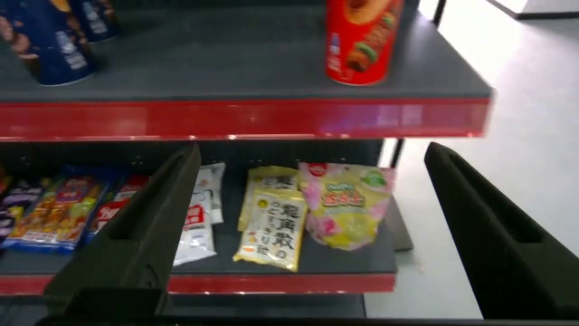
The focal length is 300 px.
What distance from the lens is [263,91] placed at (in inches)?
11.88

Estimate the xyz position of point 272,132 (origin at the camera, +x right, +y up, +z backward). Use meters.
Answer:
(-0.015, 0.030, -0.309)

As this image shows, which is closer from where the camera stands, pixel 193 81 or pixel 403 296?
pixel 193 81

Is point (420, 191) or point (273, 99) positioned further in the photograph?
point (420, 191)

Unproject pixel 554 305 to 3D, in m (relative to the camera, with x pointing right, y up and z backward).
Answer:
(0.056, -0.030, -0.062)

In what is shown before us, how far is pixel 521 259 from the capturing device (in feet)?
0.234

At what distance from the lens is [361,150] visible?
76.1cm

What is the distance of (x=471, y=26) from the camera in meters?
2.833

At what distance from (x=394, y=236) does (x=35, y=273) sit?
46.35 inches

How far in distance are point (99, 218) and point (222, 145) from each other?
12.50 inches

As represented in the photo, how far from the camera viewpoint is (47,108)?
303 millimetres

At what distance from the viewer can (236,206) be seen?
0.722 metres

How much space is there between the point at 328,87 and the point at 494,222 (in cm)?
24.3

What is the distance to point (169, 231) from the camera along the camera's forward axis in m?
0.092

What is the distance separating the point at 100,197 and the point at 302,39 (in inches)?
24.03

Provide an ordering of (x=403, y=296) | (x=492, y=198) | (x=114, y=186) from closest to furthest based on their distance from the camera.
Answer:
(x=492, y=198)
(x=114, y=186)
(x=403, y=296)

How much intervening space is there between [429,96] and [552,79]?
8.877 feet

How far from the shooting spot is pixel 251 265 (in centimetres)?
61.5

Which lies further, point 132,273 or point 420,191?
point 420,191

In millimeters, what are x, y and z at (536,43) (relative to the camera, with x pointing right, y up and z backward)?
(2220, 1054, -2615)

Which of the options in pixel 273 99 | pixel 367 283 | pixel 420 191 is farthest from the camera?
pixel 420 191

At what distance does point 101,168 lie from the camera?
77.2 cm

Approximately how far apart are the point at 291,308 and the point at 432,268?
2.037ft
